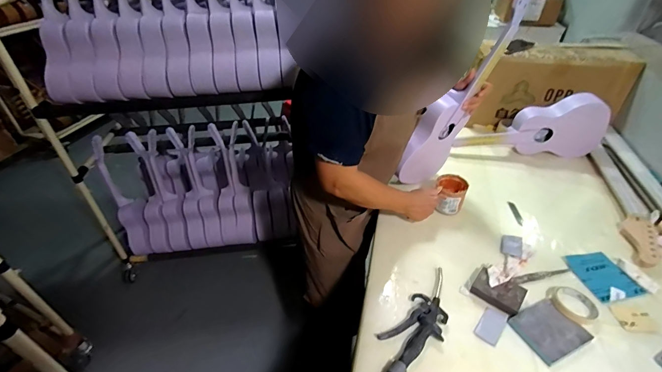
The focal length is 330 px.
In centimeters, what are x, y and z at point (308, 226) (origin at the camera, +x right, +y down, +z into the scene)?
(-6.2, 11.3, 92.3)

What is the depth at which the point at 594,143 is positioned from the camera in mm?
1095

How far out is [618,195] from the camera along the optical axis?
96.4cm

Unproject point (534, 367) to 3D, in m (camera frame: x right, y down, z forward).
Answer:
(0.370, 0.331, 0.606)

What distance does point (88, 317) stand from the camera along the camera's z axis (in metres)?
1.563

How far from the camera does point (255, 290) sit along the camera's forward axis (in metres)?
1.640

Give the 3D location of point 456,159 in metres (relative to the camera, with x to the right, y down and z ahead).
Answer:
(0.419, -0.088, 1.114)

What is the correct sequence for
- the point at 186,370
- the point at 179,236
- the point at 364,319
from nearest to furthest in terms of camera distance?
1. the point at 364,319
2. the point at 186,370
3. the point at 179,236

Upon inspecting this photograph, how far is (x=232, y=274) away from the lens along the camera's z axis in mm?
1698

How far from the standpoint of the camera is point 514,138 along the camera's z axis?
3.694 ft

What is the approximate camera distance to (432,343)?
0.638 metres

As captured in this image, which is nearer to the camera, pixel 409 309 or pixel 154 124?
pixel 409 309

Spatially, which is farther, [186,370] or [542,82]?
[186,370]

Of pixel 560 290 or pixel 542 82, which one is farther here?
pixel 542 82

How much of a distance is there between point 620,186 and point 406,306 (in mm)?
791

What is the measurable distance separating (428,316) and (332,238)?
33.3cm

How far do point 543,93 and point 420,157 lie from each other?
610 mm

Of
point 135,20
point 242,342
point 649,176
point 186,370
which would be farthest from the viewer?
point 242,342

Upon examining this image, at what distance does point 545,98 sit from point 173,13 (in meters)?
1.325

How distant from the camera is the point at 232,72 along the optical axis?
3.706ft

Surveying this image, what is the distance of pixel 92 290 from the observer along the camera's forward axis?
160.0cm

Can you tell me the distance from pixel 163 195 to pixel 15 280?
60.2cm

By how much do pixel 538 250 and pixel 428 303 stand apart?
0.343 metres
